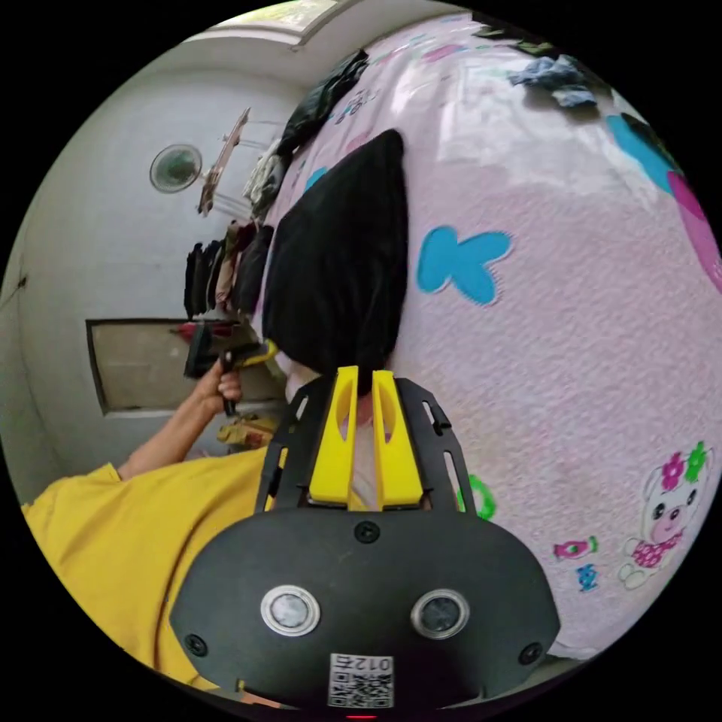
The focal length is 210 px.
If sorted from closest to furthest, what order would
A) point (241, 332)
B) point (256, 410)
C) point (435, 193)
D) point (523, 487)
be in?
1. point (523, 487)
2. point (435, 193)
3. point (241, 332)
4. point (256, 410)

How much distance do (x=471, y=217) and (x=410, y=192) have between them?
9.8 centimetres

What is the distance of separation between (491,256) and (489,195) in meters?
0.067

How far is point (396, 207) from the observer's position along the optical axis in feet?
0.648

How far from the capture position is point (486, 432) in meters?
0.149

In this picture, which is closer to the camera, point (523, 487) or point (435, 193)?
point (523, 487)

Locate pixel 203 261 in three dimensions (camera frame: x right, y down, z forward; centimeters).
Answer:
(-90.7, -60.4, 90.1)

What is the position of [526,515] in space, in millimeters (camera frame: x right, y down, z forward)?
(131, 118, 111)

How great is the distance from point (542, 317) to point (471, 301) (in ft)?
0.204

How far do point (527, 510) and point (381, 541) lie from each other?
0.530 ft

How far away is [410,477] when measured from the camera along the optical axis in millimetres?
62

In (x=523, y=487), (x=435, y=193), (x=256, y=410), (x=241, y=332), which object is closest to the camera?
(x=523, y=487)

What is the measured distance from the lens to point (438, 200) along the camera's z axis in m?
0.174

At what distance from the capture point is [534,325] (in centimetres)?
12.4

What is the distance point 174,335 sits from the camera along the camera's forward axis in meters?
1.325

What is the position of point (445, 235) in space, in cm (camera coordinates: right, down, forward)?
(8.2, -13.1, 17.5)

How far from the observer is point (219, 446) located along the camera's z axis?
5.942ft

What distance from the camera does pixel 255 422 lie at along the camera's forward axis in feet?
6.349

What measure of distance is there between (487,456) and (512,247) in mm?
173

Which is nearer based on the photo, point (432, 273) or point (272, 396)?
point (432, 273)

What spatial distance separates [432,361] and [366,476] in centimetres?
17.1

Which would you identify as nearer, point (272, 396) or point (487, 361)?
point (487, 361)

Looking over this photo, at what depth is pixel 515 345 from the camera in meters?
0.135
